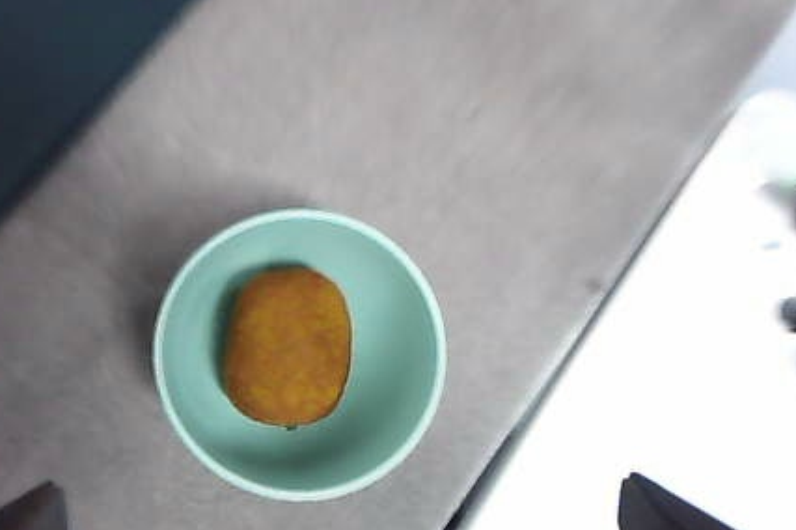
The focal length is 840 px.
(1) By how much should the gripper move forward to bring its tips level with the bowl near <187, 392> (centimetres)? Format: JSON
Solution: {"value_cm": 22.5}
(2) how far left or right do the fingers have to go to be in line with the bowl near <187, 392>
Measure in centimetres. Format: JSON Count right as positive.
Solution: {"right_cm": -7.0}
